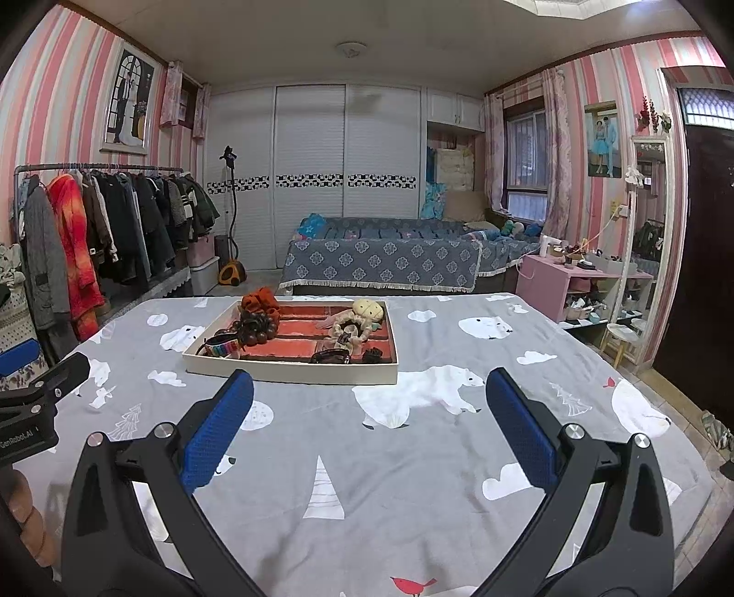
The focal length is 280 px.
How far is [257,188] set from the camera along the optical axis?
133.58 inches

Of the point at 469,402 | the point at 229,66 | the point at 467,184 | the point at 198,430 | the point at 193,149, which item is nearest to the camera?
the point at 198,430

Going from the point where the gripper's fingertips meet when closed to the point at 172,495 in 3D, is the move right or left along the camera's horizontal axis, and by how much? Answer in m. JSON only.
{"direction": "left", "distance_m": 0.044}

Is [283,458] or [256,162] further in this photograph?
[256,162]

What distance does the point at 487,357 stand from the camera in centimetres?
43.3

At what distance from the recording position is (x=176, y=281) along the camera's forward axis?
7.203 ft

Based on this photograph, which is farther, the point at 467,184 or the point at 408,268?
the point at 467,184

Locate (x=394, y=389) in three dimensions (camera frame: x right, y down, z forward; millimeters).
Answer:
(39, 133, 373)

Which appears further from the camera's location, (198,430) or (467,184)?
(467,184)

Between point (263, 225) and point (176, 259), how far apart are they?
1435 mm

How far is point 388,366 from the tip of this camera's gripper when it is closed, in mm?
255

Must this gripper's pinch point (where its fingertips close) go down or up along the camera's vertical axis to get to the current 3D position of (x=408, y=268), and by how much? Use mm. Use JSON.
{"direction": "up", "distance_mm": 192}

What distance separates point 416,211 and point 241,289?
249.1 cm

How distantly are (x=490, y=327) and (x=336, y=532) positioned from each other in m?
0.474

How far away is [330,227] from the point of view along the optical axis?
127.16 inches

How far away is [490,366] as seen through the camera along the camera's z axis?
0.406 metres

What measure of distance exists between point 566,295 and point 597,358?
62.60 inches

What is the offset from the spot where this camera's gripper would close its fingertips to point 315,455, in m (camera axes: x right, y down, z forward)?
(-0.054, 0.135, 0.132)

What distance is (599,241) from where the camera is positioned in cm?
181.6

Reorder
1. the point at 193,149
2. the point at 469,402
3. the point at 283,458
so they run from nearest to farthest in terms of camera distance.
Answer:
the point at 283,458 → the point at 469,402 → the point at 193,149

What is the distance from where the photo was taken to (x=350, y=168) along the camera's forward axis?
11.403ft

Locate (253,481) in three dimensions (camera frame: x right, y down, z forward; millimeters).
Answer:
(-110, 186, 217)

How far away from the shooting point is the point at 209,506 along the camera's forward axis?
0.579ft

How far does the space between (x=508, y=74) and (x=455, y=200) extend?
6.517 ft

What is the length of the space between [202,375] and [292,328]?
0.210 m

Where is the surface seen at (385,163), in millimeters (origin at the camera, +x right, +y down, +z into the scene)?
(247, -1704, 3499)

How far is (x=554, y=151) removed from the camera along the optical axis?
200.5 cm
